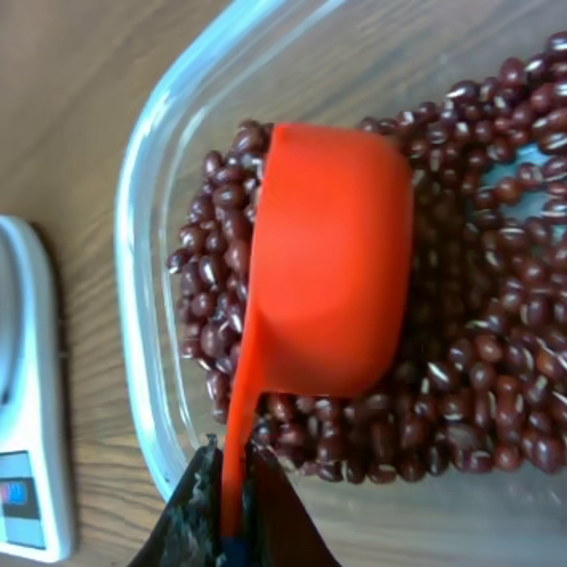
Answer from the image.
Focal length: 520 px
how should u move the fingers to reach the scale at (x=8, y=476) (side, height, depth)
Left by 5.8 inches, then down by 6.6 inches, then forward by 6.6 inches

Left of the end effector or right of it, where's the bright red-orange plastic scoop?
Right

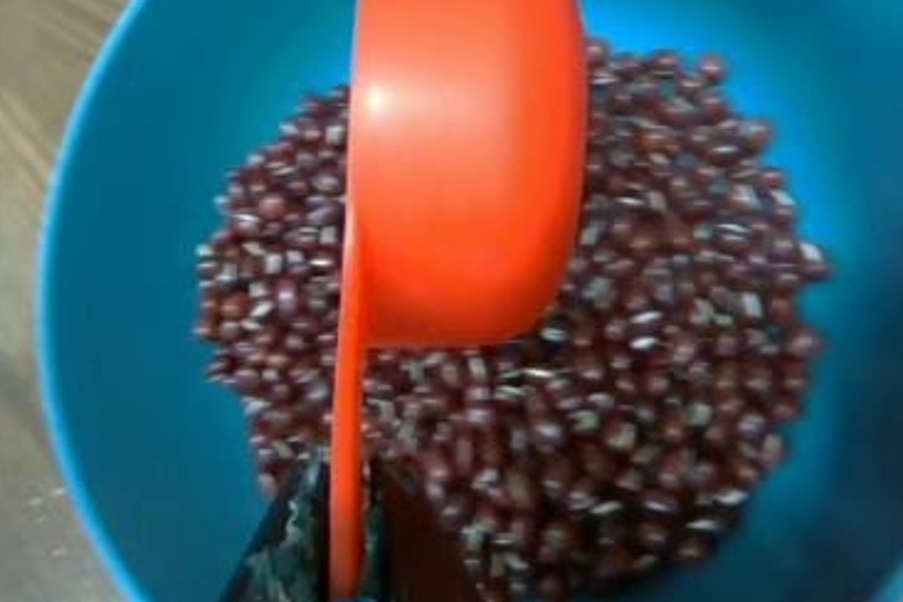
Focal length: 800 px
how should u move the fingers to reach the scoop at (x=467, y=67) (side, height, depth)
Right by 0.4 inches, then up by 1.9 inches, then forward by 0.8 inches

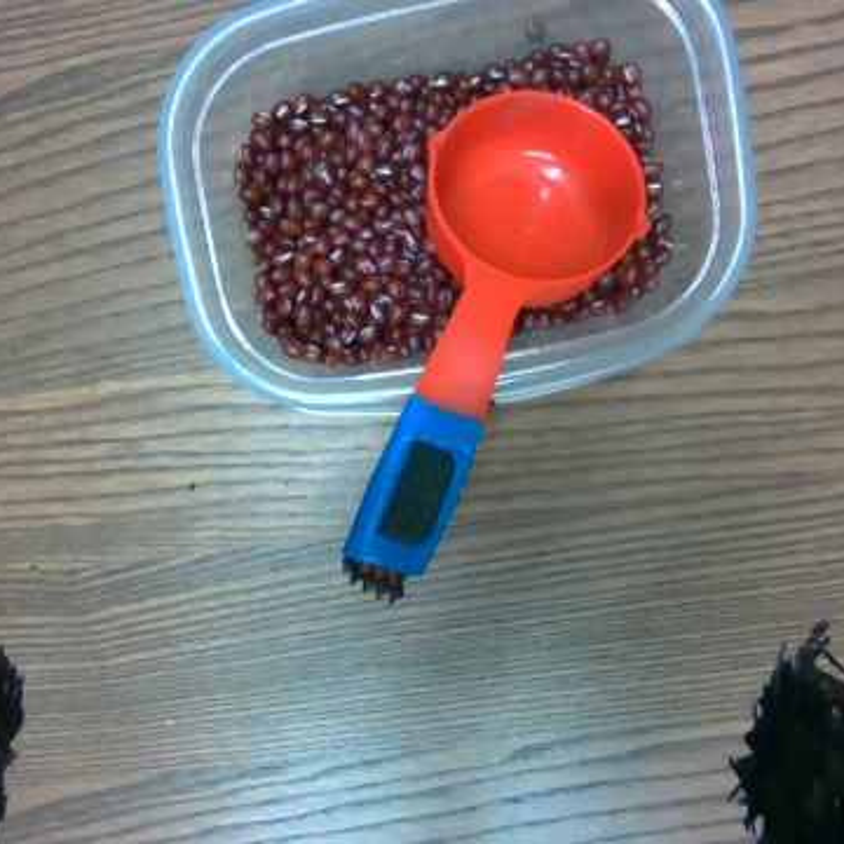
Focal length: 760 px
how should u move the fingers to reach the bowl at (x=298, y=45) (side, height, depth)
Left by 1.1 inches, then up by 3.1 inches, then forward by 6.7 inches

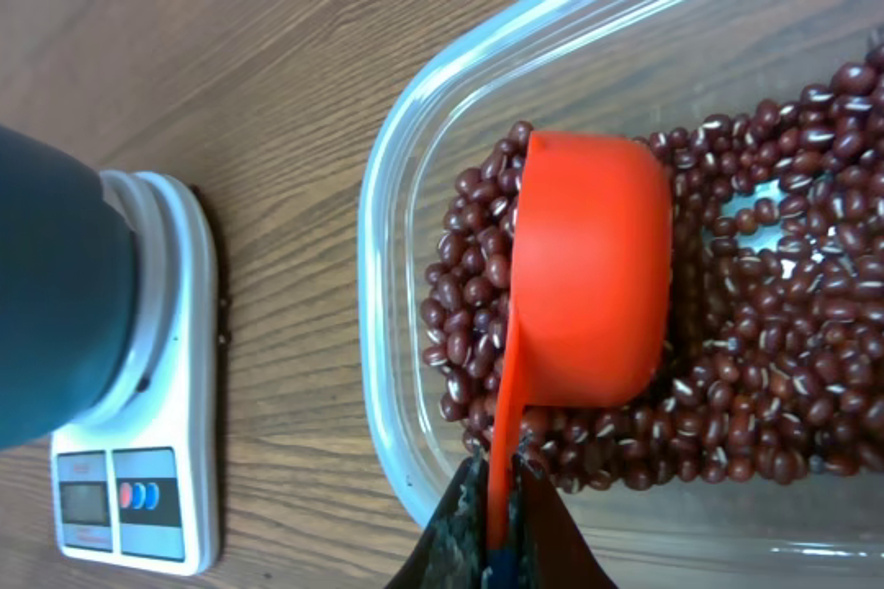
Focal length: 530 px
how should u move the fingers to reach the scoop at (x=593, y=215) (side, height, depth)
Right by 0.6 inches, then up by 1.7 inches, then forward by 0.9 inches

